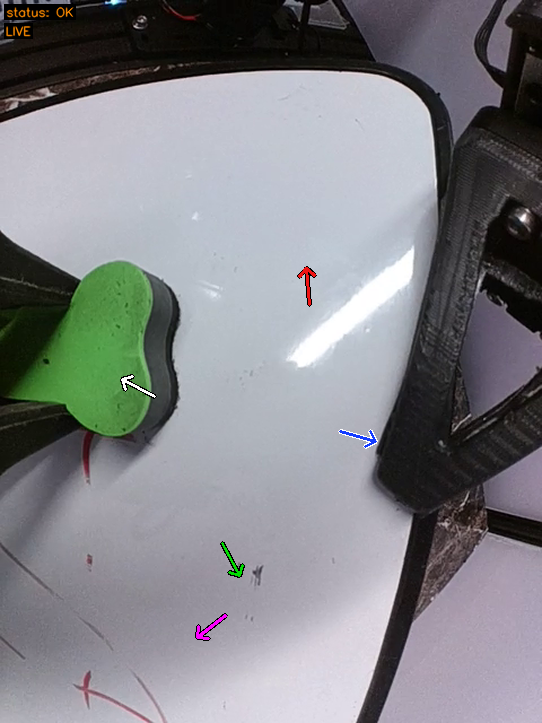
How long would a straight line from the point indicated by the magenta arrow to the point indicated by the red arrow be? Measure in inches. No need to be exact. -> 4 inches
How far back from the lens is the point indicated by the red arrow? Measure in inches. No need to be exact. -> 4 inches
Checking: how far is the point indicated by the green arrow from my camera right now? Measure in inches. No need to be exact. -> 3 inches
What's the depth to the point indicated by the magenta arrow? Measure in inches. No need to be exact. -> 3 inches
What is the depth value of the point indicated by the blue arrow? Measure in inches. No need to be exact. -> 3 inches
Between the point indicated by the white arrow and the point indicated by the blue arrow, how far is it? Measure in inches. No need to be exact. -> 2 inches
